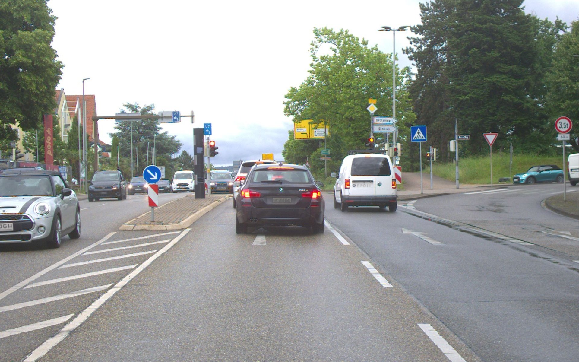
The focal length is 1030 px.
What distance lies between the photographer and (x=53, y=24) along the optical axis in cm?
7119

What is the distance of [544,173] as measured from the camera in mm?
73537

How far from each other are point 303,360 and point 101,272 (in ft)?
23.0

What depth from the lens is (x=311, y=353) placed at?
27.2ft

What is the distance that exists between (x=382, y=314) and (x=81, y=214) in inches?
451

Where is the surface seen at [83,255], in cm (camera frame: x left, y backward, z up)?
(343, -1743, -131)

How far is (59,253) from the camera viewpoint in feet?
59.2

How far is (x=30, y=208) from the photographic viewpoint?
62.5ft

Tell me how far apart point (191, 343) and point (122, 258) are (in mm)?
8043

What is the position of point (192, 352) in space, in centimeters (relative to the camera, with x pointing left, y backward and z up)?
(76, -826, -139)

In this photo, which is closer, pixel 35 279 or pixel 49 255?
pixel 35 279

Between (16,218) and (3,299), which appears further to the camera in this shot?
(16,218)

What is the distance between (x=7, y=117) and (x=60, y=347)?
62.5 metres

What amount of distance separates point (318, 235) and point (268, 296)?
981 centimetres

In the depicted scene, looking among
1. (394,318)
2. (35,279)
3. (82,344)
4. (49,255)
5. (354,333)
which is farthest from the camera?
(49,255)

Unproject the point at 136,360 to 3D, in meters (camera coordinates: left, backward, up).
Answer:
(1.17, -7.98, -1.40)

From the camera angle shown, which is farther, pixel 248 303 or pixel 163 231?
pixel 163 231

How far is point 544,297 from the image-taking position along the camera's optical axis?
11.6 metres

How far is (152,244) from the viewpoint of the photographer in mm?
19110

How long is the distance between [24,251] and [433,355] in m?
12.2

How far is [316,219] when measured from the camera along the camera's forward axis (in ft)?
66.6

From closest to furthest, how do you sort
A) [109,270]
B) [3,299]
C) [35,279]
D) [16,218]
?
[3,299], [35,279], [109,270], [16,218]

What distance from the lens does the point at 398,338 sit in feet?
29.3
